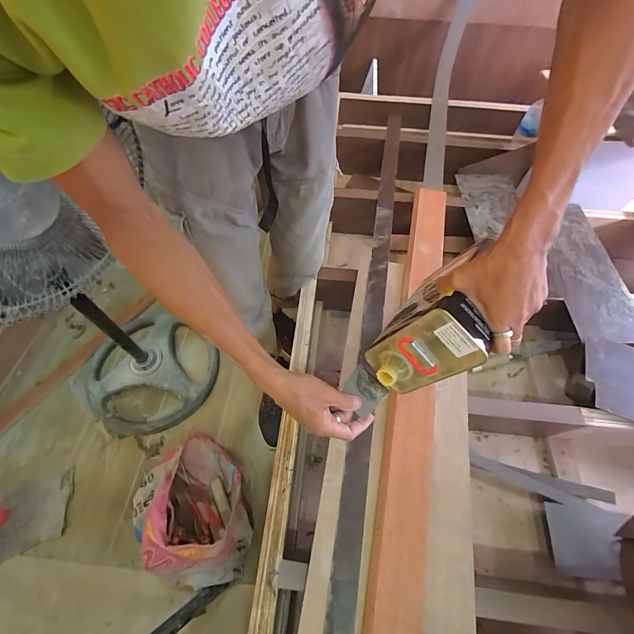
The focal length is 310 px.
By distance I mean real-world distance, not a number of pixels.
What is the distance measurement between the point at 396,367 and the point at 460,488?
278mm

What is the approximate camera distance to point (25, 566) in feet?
2.457

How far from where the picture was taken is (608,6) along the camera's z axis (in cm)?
23.3

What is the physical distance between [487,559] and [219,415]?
754mm

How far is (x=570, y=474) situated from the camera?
2.328 ft

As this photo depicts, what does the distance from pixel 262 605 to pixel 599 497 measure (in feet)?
2.383

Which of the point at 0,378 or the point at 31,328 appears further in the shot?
the point at 31,328

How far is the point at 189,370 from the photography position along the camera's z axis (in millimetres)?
1017

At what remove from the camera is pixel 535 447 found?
29.80 inches

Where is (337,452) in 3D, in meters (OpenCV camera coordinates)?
(0.037, 0.245, 0.568)

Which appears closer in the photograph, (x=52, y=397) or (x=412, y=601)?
(x=412, y=601)

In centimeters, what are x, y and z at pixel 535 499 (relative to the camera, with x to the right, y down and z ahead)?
(47.9, 40.1, 68.9)

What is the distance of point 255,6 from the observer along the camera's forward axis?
0.188 metres

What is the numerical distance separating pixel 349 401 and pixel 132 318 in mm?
988

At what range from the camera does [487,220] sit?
2.955 feet

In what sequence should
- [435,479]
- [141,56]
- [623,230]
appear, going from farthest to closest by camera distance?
1. [623,230]
2. [435,479]
3. [141,56]

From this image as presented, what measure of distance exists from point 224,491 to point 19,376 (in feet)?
2.445

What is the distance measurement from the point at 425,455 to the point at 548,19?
75.32 inches

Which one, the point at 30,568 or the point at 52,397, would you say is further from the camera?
the point at 52,397

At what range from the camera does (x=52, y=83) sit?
0.202 meters

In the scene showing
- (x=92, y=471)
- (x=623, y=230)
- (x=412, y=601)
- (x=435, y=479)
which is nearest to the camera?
(x=412, y=601)

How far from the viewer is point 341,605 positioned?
0.464 m

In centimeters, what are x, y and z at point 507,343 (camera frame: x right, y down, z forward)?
(22.8, 3.2, 37.6)
